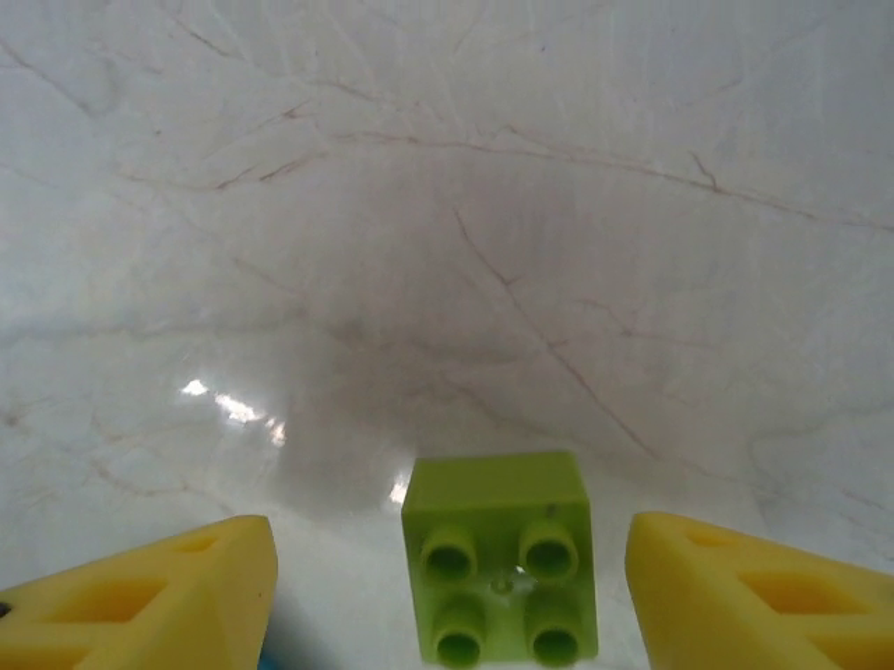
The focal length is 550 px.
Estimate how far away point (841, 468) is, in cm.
10.4
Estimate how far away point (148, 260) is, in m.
0.11
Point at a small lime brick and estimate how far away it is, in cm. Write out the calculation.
Position in the image: (500, 572)
Edges: (408, 568), (592, 557)
Size in the image = √((592 − 408)² + (568 − 557)²) = 184 px
Physical size ≈ 3.1 cm
Distance = focal length × physical size / size in the image = 550 × 3.1 / 184 = 9.3 cm
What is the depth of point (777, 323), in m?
0.10
